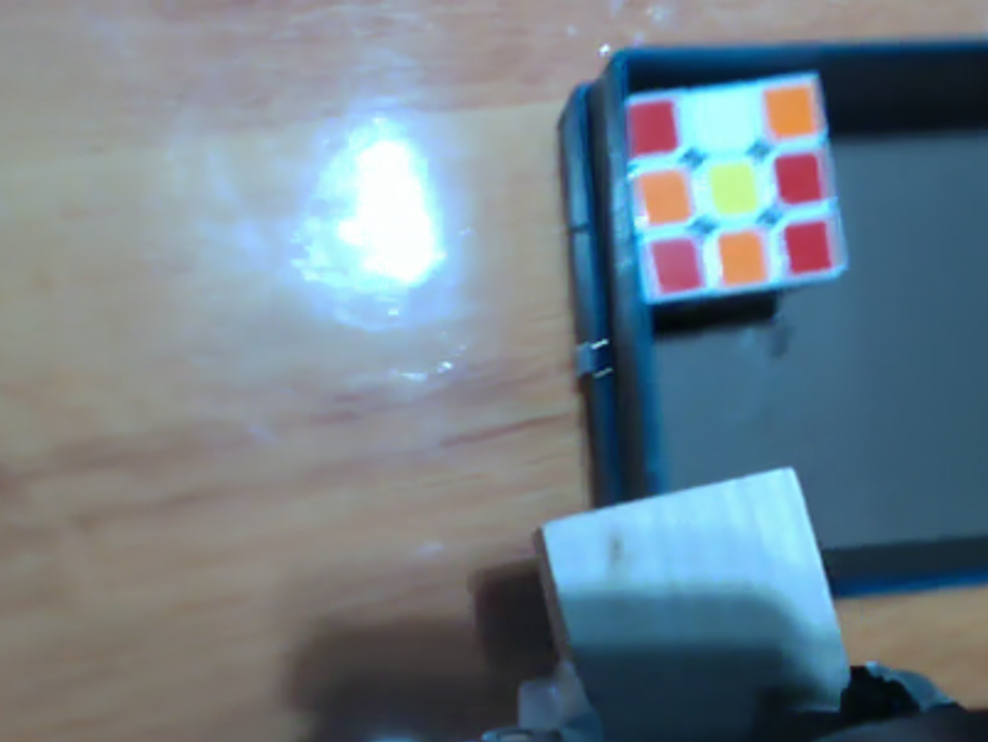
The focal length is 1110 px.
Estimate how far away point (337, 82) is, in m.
0.341
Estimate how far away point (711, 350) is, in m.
0.359
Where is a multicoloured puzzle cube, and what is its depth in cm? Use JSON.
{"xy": [728, 143], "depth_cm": 30.0}
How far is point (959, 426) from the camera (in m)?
0.372
